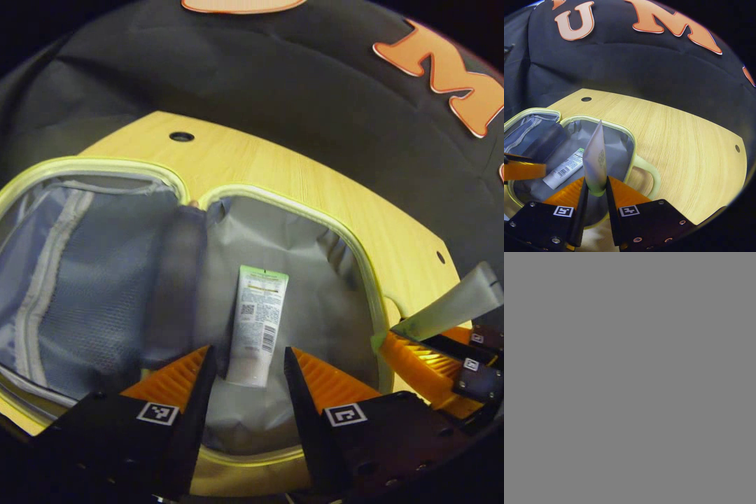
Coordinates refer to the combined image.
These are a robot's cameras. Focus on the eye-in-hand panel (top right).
In the actual world, the wooden table at (684, 140) is how far from the spot at pixel (576, 124), in centimeters? Leave out the unit. 36.4
What distance is there between the spot at pixel (519, 63) and the spot at pixel (505, 136), in centimeters? Leave out the unit. 68.7
I'd like to know which is nearer the camera: the spot at pixel (519, 63) or the spot at pixel (611, 201). spot at pixel (611, 201)
Guess how far the wooden table at (684, 140) is from the lens. In centimeters, please. Leave out the unit. 36.4
Which is farther away in this picture, the spot at pixel (505, 136) or the spot at pixel (637, 50)? spot at pixel (637, 50)
